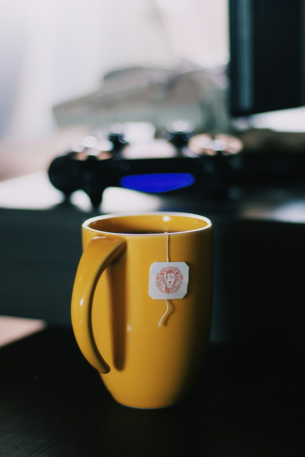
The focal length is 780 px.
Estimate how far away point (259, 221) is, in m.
0.564
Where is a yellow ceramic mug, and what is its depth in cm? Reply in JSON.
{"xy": [137, 319], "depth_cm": 47.0}
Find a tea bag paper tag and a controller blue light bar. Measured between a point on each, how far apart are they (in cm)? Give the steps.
Tea bag paper tag: at (168, 280), depth ≈ 46.4 cm
Controller blue light bar: at (157, 182), depth ≈ 69.3 cm
Gap across the image ≈ 7.2 cm
Depth gap = 69.3 − 46.4 = 22.9 cm
Straight-line distance = √(gap across the image² + depth gap²) = √(7.2² + 22.9²) = 24.0 cm
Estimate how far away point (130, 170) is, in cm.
67.7
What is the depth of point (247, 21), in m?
0.708
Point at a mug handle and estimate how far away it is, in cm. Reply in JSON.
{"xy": [85, 294], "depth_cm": 44.9}
